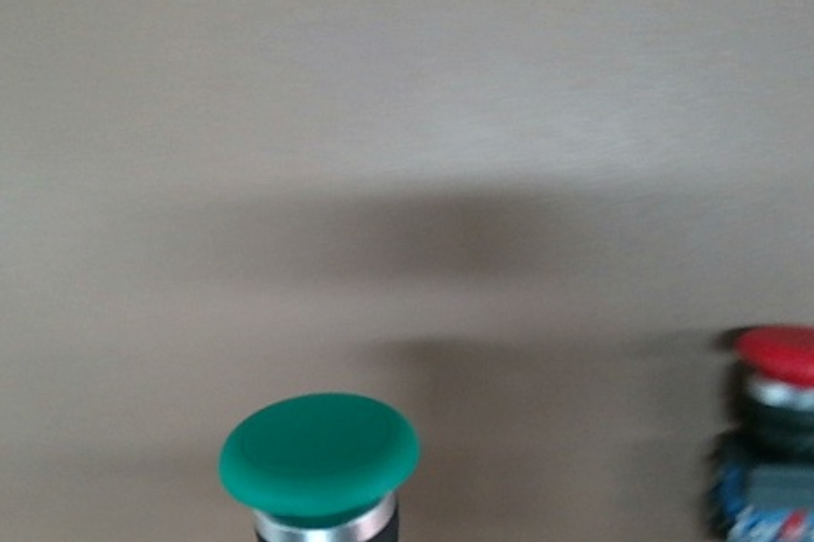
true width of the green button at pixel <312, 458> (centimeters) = 3.7
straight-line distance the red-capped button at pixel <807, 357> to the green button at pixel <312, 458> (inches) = 6.0
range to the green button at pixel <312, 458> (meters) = 0.126
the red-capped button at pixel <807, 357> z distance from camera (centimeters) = 19.5
